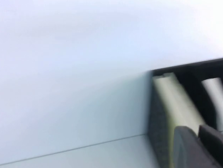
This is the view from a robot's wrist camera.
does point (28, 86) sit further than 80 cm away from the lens no
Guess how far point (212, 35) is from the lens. 38.6 cm
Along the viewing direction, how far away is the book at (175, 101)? 36.4 cm
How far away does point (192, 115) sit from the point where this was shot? 35.3 cm
